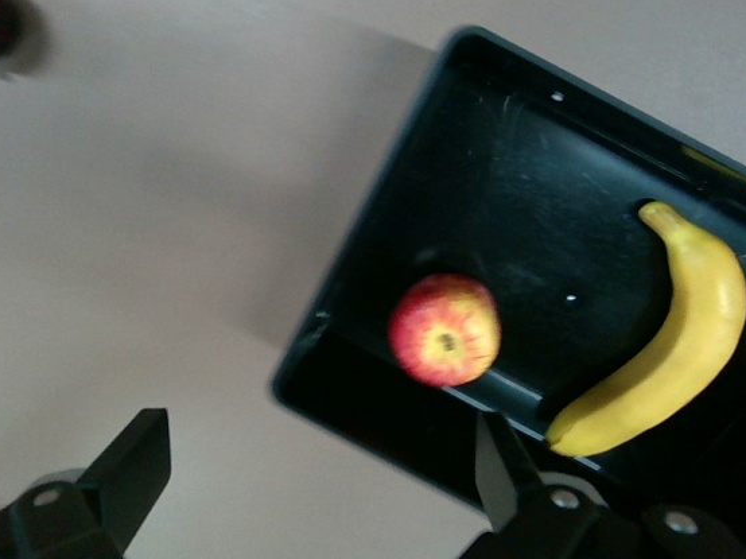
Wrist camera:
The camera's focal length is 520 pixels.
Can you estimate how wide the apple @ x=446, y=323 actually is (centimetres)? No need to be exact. About 7 cm.
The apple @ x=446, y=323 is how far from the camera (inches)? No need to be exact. About 13 in.
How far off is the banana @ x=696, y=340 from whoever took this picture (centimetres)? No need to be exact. About 32 cm.
